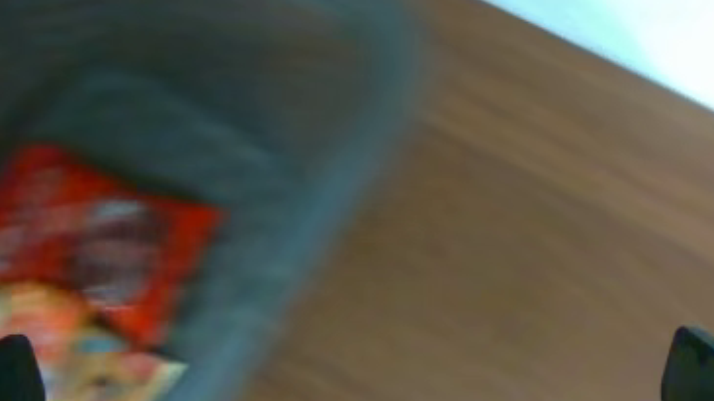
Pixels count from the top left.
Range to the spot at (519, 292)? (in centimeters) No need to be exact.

About 56 cm from the camera.

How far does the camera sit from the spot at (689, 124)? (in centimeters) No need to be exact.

Estimated at 62 cm.

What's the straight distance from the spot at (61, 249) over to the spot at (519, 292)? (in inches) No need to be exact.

It comes to 15 in.

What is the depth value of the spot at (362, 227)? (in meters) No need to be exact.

The camera is 0.56 m from the spot at (362, 227).

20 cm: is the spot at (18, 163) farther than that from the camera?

yes

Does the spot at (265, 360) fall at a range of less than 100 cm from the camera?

yes

